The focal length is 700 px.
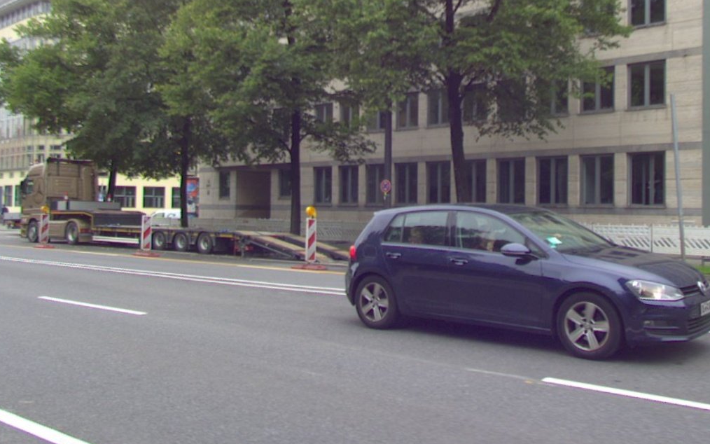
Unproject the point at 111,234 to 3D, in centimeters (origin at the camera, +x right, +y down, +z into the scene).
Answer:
(-1007, 47, 2973)

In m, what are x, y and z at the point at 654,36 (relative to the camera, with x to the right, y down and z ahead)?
(11.10, -6.65, 25.02)

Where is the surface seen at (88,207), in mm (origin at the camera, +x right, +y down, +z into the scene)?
(-11655, -629, 31472)

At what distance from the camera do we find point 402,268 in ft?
25.6

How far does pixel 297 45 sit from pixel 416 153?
10.3 meters

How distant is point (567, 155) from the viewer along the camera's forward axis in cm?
2761

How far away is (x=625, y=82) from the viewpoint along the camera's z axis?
25807 mm

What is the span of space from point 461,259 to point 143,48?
26.3m

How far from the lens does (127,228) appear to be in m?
28.0

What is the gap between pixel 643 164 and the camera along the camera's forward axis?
3090 cm

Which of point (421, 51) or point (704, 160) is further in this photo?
point (704, 160)

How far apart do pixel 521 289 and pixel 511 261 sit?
1.36 feet

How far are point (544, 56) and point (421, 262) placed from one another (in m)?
16.0

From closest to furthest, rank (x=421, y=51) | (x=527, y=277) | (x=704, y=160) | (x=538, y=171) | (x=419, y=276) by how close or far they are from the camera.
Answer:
(x=527, y=277), (x=419, y=276), (x=421, y=51), (x=704, y=160), (x=538, y=171)

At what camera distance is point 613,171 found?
29.9 meters

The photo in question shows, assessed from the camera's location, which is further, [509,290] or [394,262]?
[394,262]

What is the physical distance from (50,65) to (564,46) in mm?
24977

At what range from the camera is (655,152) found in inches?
995

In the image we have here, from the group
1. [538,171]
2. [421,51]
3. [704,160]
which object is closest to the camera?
[421,51]

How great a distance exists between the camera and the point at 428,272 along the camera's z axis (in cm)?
763

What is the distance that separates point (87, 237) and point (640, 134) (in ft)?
75.0

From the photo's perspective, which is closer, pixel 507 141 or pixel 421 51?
pixel 421 51

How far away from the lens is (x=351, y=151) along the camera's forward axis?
35.8 metres
